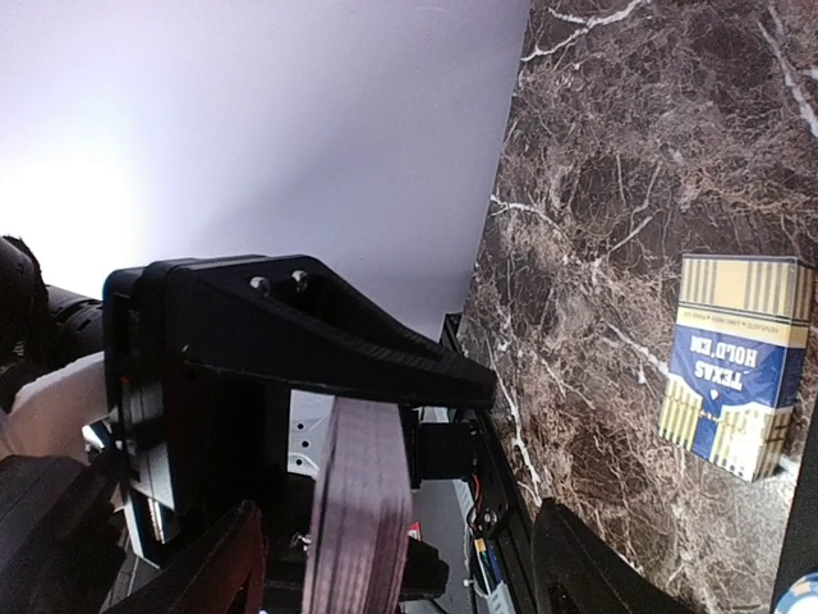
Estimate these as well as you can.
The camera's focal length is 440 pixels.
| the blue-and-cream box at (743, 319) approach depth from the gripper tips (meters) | 0.06 |
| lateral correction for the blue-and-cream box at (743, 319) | right |
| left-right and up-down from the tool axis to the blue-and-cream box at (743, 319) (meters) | right by 0.14 and up by 0.02 |
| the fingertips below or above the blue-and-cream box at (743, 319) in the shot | below |
